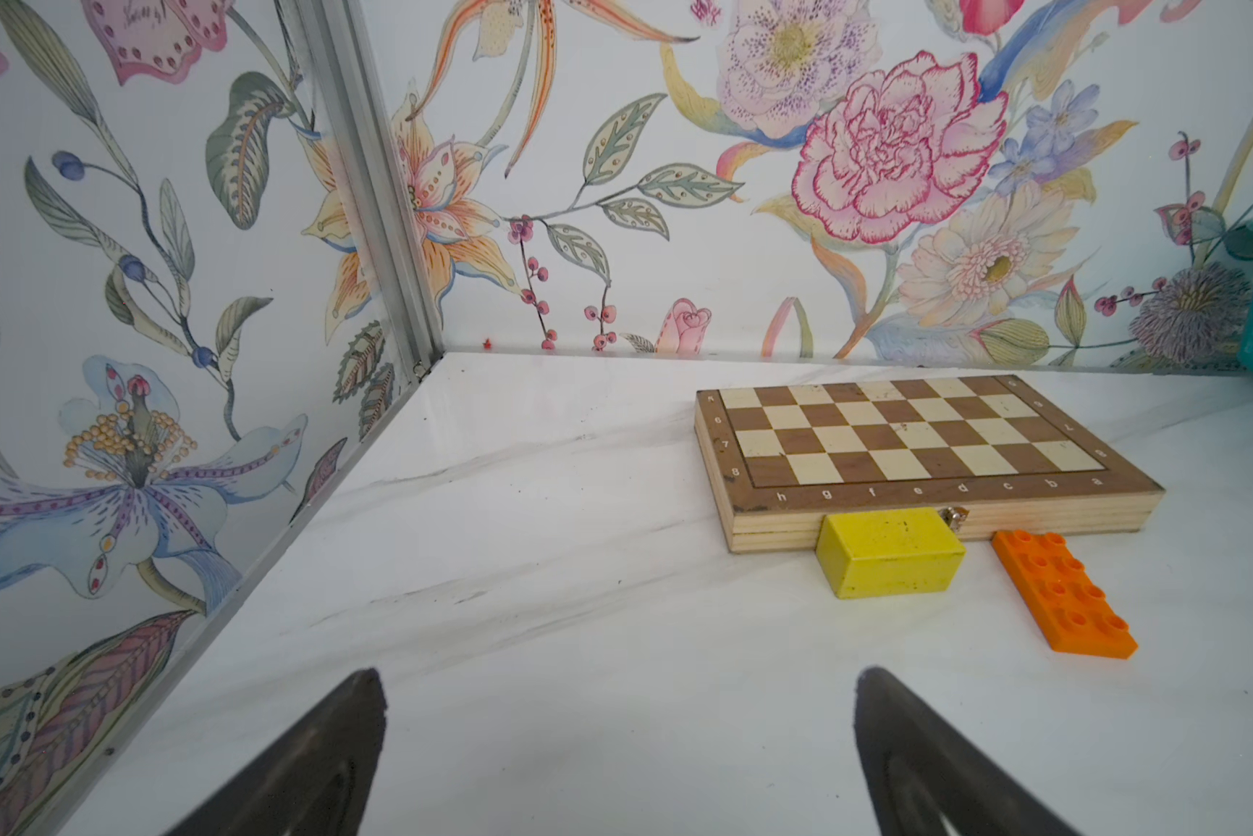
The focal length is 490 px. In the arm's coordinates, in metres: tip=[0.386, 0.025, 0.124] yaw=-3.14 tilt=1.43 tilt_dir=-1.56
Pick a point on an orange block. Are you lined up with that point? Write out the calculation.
Orange block: pixel (1060, 595)
Spot straight below the gripper: below the image
Gap right in the image ≈ 0.212 m
Gap up in the image ≈ 0.101 m
Image right, in the arm's axes = (cos(yaw), sin(yaw)) = (cos(-3.14), sin(-3.14)) = (-1.000, -0.002)
Image up, in the arm's axes = (-sin(yaw), cos(yaw)) = (0.002, -1.000)
Move = gap right · image right + gap up · image up = 0.212 · (-1.000, -0.002) + 0.101 · (0.002, -1.000) = (-0.212, -0.101) m
Target = tip + move = (0.386, 0.025) + (-0.212, -0.101) = (0.174, -0.076) m
Length of the move = √((-0.212)² + (-0.101)²) = 0.235 m
Lined up (within 0.02 m)? 0.235 ≥ 0.02, so no
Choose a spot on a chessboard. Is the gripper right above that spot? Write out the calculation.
Chessboard: pixel (909, 443)
Spot straight below the gripper: below the image
Gap right in the image ≈ 0.180 m
Gap up in the image ≈ 0.194 m
Image right, in the arm's axes = (cos(yaw), sin(yaw)) = (cos(-3.14), sin(-3.14)) = (-1.000, -0.002)
Image up, in the arm's axes = (-sin(yaw), cos(yaw)) = (0.002, -1.000)
Move = gap right · image right + gap up · image up = 0.180 · (-1.000, -0.002) + 0.194 · (0.002, -1.000) = (-0.180, -0.194) m
Target = tip + move = (0.386, 0.025) + (-0.180, -0.194) = (0.206, -0.169) m
Length of the move = √((-0.180)² + (-0.194)²) = 0.265 m
Lined up (within 0.02 m)? 0.265 ≥ 0.02, so no
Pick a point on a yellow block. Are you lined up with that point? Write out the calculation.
Yellow block: pixel (888, 561)
Spot straight below the gripper: below the image
Gap right in the image ≈ 0.130 m
Gap up in the image ≈ 0.112 m
Image right, in the arm's axes = (cos(yaw), sin(yaw)) = (cos(-3.14), sin(-3.14)) = (-1.000, -0.002)
Image up, in the arm's axes = (-sin(yaw), cos(yaw)) = (0.002, -1.000)
Move = gap right · image right + gap up · image up = 0.130 · (-1.000, -0.002) + 0.112 · (0.002, -1.000) = (-0.130, -0.112) m
Target = tip + move = (0.386, 0.025) + (-0.130, -0.112) = (0.256, -0.087) m
Length of the move = √((-0.130)² + (-0.112)²) = 0.172 m
Lined up (within 0.02 m)? 0.172 ≥ 0.02, so no
